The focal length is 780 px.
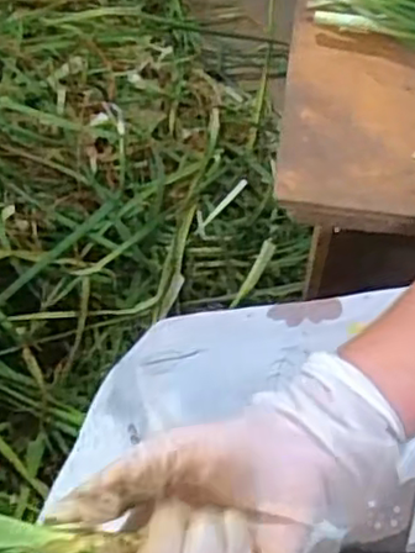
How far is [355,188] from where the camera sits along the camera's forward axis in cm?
55.8

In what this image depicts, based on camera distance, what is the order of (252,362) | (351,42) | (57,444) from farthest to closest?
1. (57,444)
2. (351,42)
3. (252,362)

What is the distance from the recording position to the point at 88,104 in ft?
2.977

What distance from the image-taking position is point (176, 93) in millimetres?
1022

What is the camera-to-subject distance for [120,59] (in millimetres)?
968

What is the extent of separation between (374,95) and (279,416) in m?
0.314

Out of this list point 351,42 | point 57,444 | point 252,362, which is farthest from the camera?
point 57,444

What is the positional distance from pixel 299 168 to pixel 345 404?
0.237 metres

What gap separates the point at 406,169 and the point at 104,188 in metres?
0.408

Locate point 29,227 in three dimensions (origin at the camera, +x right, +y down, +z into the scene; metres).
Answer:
(-0.188, -0.054, 0.840)

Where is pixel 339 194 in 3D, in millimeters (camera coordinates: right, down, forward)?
(96, -60, 558)

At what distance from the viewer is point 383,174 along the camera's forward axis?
56.0 cm

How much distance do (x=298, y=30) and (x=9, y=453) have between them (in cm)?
53.1

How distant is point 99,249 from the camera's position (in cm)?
86.1

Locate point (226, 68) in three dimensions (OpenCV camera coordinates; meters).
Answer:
(0.029, -0.313, 1.143)

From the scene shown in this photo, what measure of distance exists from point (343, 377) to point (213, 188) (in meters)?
0.598

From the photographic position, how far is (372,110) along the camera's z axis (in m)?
0.582

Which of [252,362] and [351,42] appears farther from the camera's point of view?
[351,42]

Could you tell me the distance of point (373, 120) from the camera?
57.9cm

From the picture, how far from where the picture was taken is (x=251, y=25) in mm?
1187

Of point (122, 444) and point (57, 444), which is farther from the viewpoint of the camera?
point (57, 444)

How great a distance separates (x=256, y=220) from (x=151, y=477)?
2.148 feet
